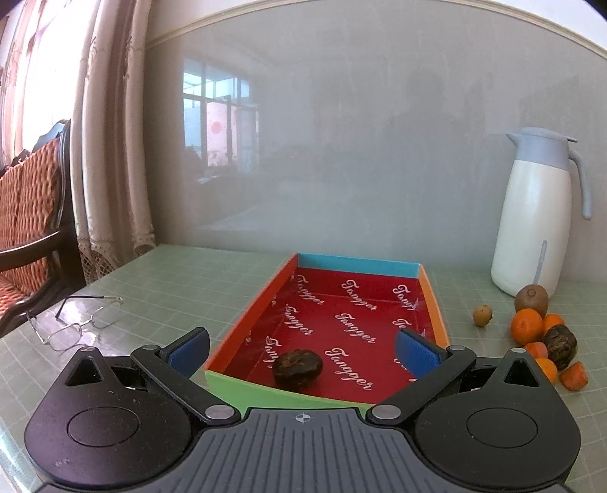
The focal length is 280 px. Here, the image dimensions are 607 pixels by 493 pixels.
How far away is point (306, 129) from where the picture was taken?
1.564 feet

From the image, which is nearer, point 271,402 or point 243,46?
point 271,402

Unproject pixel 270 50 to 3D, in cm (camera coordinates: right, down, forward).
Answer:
(-6.4, -41.2, 43.7)

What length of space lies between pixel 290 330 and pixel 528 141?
42.3cm

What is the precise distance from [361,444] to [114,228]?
2.278 ft

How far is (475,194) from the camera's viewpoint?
42.3 cm

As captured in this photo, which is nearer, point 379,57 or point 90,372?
point 90,372

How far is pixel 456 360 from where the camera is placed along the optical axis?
0.083m

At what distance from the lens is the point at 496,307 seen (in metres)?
0.331

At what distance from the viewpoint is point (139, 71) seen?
458mm

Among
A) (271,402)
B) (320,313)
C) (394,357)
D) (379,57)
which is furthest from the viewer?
(379,57)

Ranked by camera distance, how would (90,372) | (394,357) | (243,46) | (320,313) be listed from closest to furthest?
(90,372) → (394,357) → (320,313) → (243,46)

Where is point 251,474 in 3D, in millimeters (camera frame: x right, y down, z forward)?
(-10, 39, 41)

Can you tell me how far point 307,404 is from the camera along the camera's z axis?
14.9 centimetres

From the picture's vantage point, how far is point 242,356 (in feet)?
0.730

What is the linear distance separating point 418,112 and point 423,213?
0.180 meters

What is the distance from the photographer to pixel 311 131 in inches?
18.69

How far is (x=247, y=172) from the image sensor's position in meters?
0.537

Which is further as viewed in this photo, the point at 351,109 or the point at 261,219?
the point at 261,219

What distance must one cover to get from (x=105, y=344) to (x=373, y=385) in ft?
0.950

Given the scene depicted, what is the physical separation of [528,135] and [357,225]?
341mm

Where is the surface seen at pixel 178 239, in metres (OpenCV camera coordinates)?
(-0.302, -0.055, 0.641)

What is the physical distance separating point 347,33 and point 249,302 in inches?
19.38
